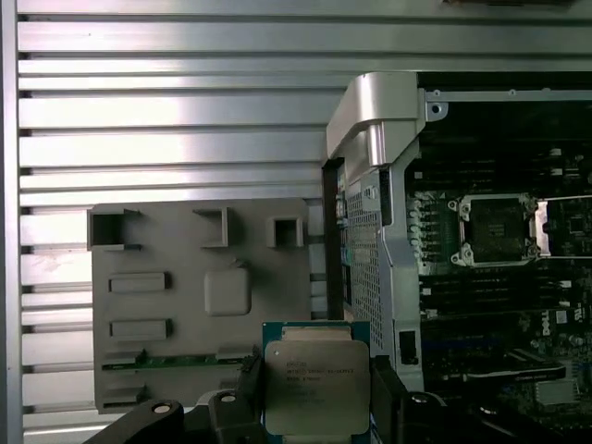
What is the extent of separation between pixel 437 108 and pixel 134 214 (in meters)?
0.288

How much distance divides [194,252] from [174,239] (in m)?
0.024

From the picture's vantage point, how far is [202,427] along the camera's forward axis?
10.2cm

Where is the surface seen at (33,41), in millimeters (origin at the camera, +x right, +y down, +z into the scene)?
(-269, -191, 375)

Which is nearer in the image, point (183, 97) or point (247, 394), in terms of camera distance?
point (247, 394)

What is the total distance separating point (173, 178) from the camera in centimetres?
38.0

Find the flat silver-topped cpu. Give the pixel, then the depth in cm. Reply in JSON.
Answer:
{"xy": [315, 388], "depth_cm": 14.8}

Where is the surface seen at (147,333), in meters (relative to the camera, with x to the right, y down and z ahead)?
(-0.143, 0.105, 0.355)

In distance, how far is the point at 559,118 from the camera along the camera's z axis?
289mm

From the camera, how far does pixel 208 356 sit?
36.3 centimetres

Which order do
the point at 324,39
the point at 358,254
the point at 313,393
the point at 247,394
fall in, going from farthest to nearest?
the point at 324,39 > the point at 358,254 > the point at 313,393 > the point at 247,394

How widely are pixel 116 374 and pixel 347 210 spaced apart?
279 millimetres

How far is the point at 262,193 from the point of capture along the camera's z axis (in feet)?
1.267

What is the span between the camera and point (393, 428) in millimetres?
114

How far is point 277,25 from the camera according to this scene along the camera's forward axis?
1.290 ft

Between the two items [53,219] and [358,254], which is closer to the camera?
[358,254]

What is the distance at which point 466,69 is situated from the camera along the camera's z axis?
1.333ft

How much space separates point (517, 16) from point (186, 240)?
44.6 centimetres
